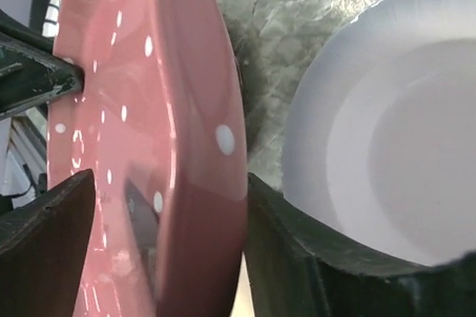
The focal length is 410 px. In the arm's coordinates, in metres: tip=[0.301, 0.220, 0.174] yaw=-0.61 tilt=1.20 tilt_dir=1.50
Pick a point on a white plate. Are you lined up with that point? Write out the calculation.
White plate: at (396, 144)
Spot straight below the gripper: (164, 180)
Offset right in the image ~ 0.008 m
Offset up in the image ~ 0.014 m
Image right, in the arm's axes = (cos(yaw), sin(yaw)) = (cos(-0.61), sin(-0.61)) = (0.820, -0.573)
Image up, in the arm's axes = (-sin(yaw), cos(yaw)) = (0.573, 0.820)
Move = offset right * image right + offset up * image up = 0.008 * (0.820, -0.573) + 0.014 * (0.573, 0.820) = (0.015, 0.007) m
New position = tip + move = (0.301, 0.220) + (0.015, 0.007) = (0.316, 0.227) m
Distance to move = sqrt(0.015**2 + 0.007**2) = 0.017 m
Lined up (within 0.02 m)? 0.017 < 0.02, so yes
